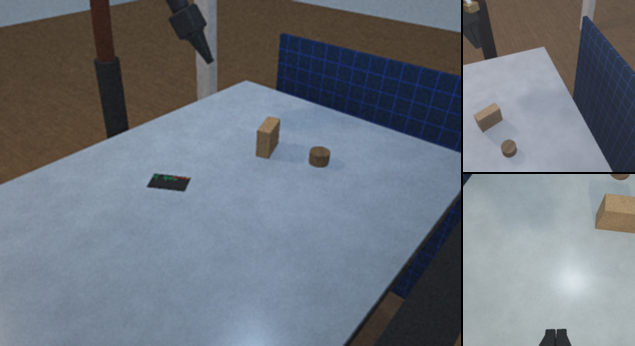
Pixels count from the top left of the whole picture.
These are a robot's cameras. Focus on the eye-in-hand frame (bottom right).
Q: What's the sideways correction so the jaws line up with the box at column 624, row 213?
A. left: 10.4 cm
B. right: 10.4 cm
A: B. right: 10.4 cm
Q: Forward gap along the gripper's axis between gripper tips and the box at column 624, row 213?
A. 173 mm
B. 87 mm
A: A. 173 mm
